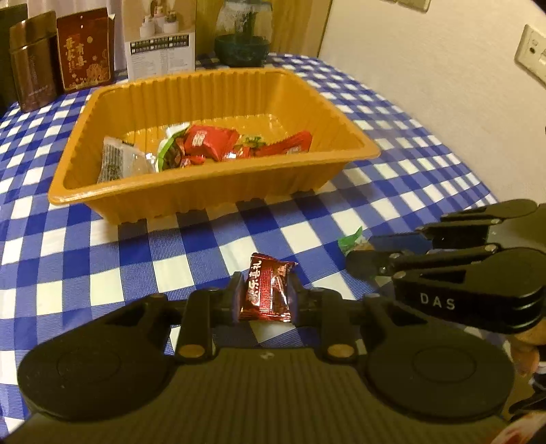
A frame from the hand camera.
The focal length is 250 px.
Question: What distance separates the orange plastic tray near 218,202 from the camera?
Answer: Around 22.3 centimetres

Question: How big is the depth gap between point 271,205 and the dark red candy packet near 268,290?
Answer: Around 8.8 centimetres

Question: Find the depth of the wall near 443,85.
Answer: Around 37.3 centimetres

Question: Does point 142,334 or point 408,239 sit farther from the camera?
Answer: Point 408,239

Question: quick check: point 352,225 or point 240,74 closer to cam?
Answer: Point 352,225

